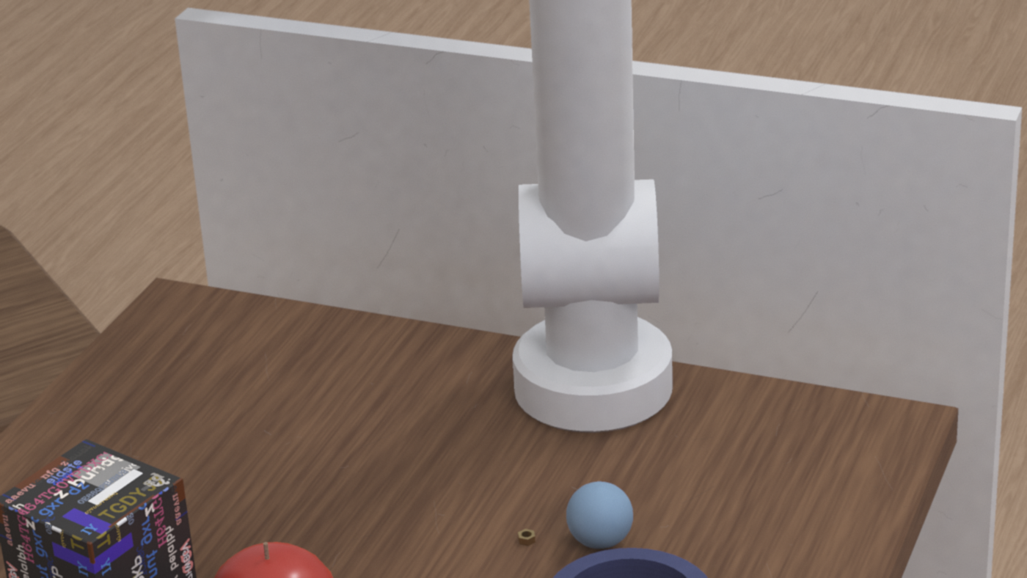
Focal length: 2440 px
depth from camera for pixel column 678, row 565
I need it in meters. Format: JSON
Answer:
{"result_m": 1.40}
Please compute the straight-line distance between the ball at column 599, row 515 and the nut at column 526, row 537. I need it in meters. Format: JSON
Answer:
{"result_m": 0.06}
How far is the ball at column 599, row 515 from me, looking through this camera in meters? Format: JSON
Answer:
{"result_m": 1.43}
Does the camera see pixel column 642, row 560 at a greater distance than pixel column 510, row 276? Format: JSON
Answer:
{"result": false}
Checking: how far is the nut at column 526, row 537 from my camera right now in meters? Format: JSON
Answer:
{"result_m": 1.47}
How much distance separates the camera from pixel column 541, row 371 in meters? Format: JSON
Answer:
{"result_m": 1.56}
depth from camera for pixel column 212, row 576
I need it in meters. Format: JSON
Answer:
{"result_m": 1.45}
